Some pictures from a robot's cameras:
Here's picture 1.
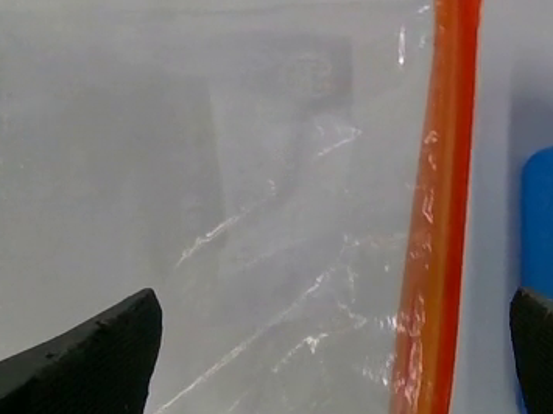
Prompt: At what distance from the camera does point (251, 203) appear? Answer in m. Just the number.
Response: 0.382

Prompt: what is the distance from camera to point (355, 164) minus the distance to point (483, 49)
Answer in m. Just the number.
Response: -0.086

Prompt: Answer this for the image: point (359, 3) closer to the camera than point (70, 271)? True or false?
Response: false

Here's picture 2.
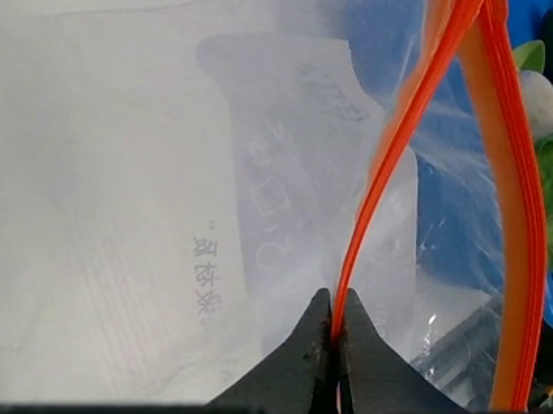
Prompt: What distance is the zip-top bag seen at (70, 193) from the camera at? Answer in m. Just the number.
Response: 0.332

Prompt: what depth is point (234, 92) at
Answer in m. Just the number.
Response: 0.402

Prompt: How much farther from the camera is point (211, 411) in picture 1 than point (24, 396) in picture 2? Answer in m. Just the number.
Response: 0.050

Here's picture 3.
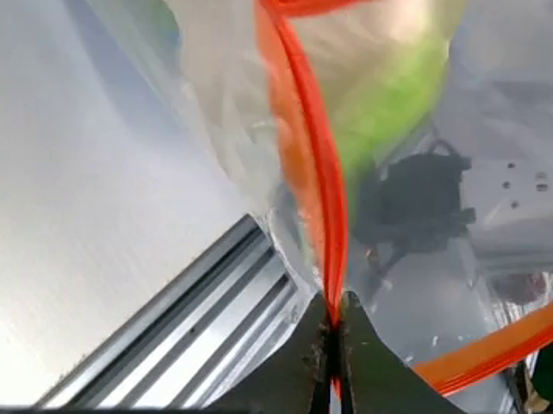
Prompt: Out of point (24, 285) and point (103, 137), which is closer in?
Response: point (24, 285)

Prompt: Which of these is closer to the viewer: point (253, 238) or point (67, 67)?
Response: point (67, 67)

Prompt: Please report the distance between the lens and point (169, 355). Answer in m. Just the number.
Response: 0.441

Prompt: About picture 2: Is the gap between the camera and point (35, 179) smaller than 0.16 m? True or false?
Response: false

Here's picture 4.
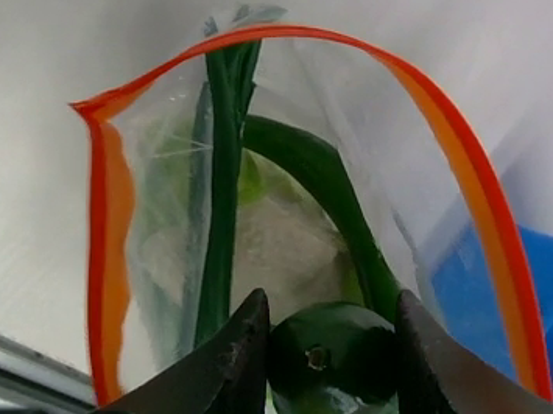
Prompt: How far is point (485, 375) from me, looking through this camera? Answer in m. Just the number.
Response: 0.089

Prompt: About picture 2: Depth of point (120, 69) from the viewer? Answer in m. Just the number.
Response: 0.358

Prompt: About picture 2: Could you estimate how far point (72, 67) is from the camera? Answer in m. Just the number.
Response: 0.341

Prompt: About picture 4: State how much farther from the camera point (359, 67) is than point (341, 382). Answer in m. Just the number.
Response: 0.258

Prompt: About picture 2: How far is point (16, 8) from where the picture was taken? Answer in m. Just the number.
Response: 0.327

